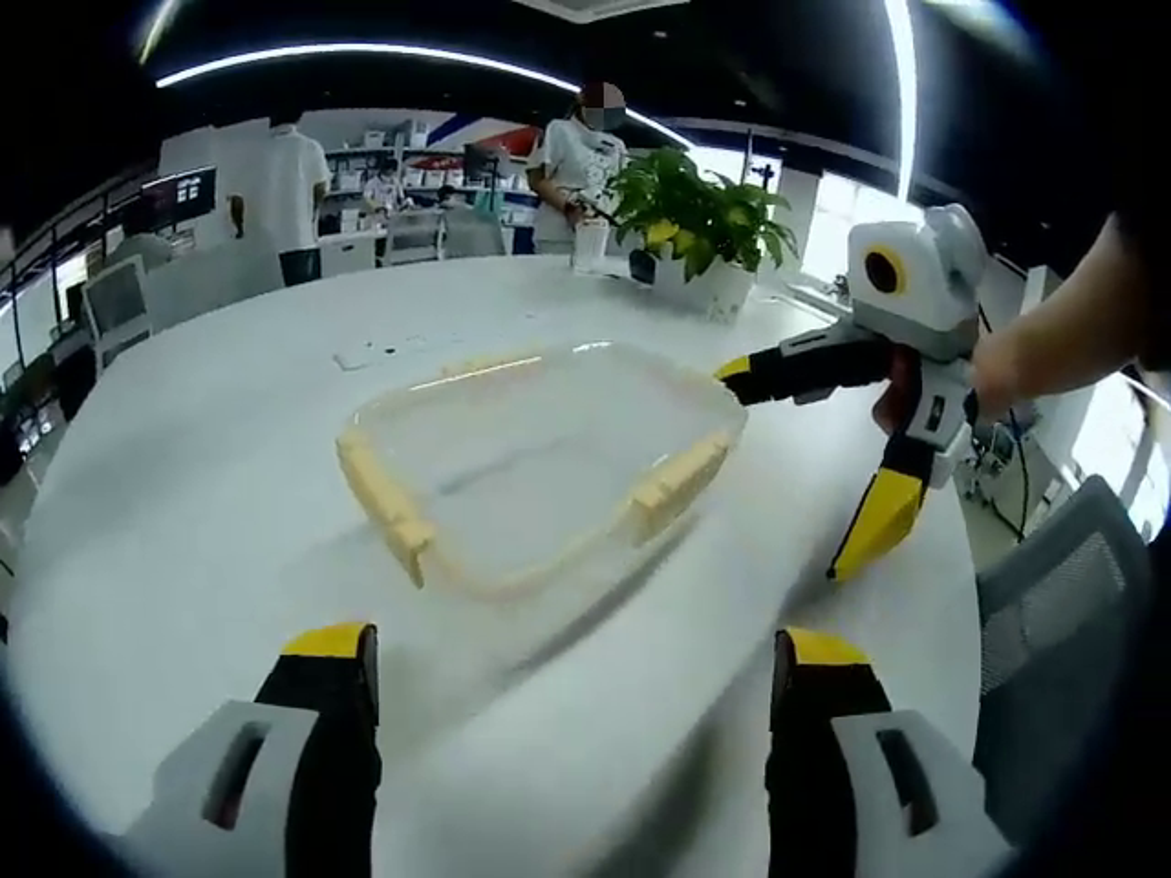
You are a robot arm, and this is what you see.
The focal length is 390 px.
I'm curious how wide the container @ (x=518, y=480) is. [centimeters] 12.7cm
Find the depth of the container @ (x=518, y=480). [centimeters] 23.2cm
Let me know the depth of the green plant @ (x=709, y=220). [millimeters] 573mm
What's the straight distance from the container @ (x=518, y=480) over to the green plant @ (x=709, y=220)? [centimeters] 60.8cm
